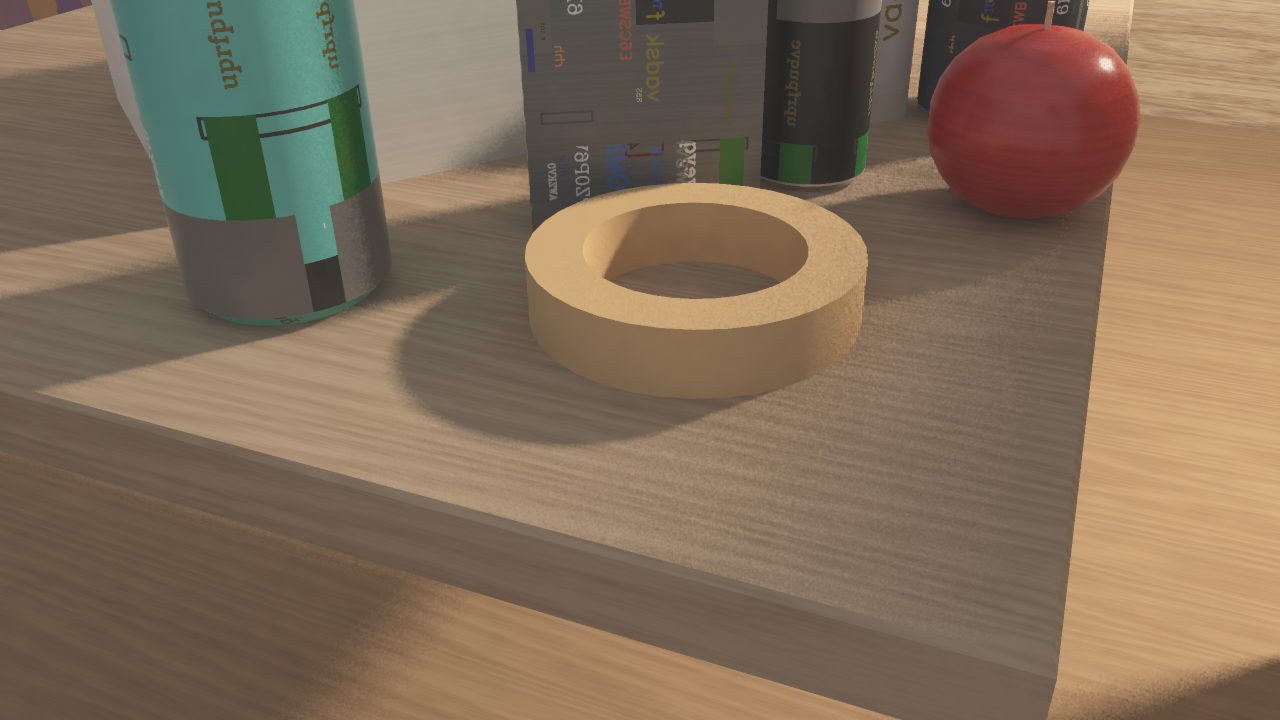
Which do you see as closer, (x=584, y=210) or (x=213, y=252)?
(x=213, y=252)

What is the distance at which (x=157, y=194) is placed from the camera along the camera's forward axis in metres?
0.474

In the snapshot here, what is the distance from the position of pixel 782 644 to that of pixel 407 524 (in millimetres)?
106

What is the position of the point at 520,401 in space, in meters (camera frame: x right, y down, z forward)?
(-0.036, 0.013, 0.327)

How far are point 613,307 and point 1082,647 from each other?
3.236ft

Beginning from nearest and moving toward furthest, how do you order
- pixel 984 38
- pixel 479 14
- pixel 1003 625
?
pixel 1003 625 < pixel 984 38 < pixel 479 14

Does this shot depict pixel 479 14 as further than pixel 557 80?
Yes

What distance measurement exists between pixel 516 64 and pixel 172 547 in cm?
101.2

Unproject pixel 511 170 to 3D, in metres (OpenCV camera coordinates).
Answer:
(-0.059, -0.087, 0.493)

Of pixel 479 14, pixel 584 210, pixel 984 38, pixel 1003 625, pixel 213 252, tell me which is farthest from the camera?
pixel 479 14

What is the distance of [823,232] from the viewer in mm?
372

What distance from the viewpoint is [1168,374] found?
1591 millimetres

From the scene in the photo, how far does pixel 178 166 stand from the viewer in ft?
1.111

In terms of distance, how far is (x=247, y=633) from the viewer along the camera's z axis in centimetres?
116.7

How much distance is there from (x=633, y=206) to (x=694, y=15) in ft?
0.239

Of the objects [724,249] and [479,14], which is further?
[479,14]

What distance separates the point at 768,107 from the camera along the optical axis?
45.2 centimetres

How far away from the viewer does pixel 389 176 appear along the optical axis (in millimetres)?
482

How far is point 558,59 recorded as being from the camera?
0.395 m

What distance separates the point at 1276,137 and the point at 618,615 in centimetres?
267.3

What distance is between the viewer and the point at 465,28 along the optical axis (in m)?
0.469

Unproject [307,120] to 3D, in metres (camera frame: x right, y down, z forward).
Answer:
(-0.104, -0.075, 0.337)

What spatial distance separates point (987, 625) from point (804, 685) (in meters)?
0.047
